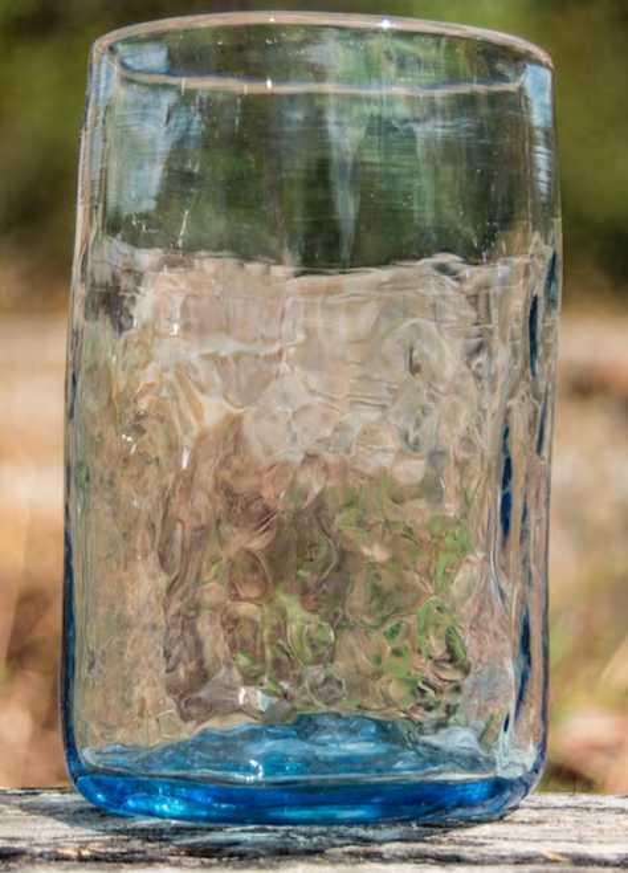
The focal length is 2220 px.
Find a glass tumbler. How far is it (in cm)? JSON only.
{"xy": [308, 423], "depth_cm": 34.7}
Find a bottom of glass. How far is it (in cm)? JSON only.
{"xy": [302, 774], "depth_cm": 34.1}
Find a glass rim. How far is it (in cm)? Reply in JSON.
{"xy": [314, 23], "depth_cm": 34.6}
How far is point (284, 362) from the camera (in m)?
0.345
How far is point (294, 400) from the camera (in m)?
0.345
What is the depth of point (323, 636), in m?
0.345
